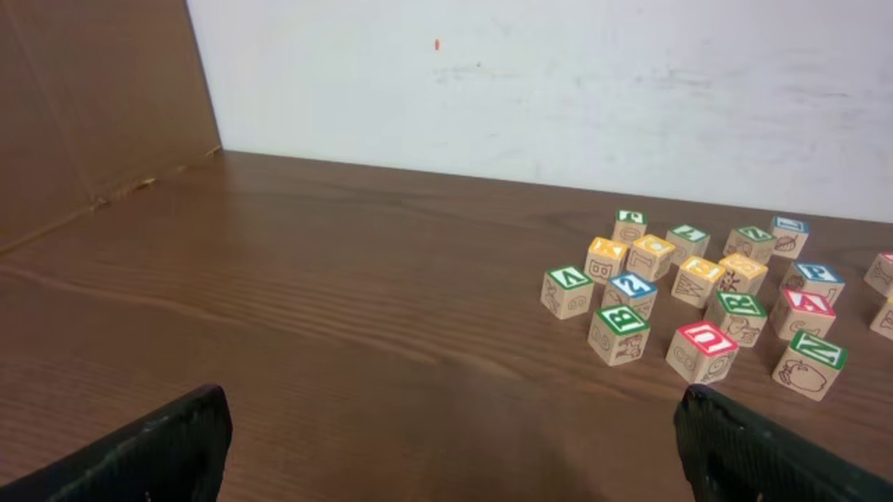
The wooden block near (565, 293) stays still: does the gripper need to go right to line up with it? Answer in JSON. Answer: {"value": true}
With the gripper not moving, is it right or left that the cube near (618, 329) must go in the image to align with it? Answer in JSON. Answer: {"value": "left"}
